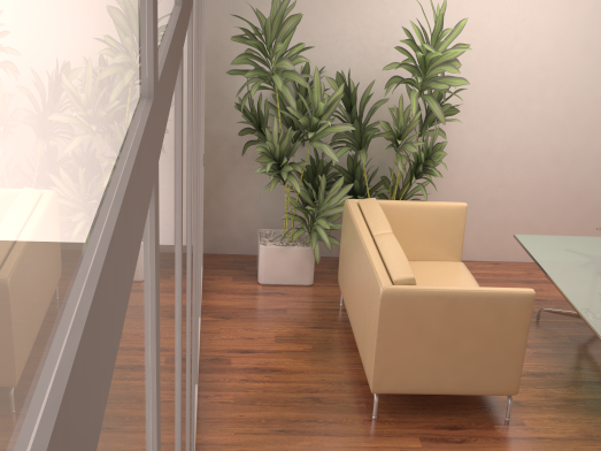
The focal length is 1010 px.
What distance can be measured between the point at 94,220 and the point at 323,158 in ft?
24.9

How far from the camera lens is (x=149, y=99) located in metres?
1.20

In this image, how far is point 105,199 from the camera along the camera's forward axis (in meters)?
0.74

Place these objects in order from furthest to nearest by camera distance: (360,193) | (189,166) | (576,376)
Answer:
(360,193), (576,376), (189,166)

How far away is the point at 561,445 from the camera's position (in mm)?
5580

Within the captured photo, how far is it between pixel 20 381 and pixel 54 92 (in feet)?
0.53

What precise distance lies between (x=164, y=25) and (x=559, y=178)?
23.6ft

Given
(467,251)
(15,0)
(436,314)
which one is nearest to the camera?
(15,0)

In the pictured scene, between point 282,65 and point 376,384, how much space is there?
2.52 meters

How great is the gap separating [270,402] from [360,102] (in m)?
2.69

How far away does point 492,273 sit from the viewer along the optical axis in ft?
27.3

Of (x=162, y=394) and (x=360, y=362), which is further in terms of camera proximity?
(x=360, y=362)

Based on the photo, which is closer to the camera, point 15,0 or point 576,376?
point 15,0

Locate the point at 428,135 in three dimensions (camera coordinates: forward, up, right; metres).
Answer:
(7.70, 0.65, 0.94)

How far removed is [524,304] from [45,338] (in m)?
5.33

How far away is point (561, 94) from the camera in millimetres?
8226

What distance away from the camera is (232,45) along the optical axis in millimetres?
7928

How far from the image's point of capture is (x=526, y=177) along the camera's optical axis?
27.6 feet

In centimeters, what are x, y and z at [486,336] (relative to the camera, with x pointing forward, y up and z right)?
(565, -62, 104)

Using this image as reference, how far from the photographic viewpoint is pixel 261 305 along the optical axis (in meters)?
7.36

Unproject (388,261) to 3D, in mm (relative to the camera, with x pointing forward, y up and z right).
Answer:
(5892, -211, 509)

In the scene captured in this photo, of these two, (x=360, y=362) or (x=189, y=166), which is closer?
(x=189, y=166)

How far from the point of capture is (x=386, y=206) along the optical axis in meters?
7.18
